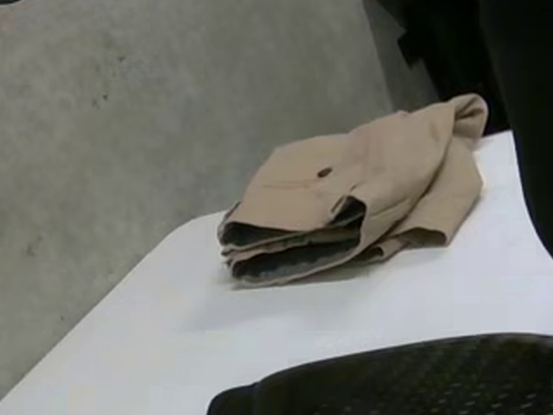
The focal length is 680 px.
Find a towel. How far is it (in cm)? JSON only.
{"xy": [374, 192], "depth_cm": 54.1}
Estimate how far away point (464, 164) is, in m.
0.593
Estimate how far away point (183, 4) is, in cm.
110.6
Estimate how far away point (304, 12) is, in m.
1.411
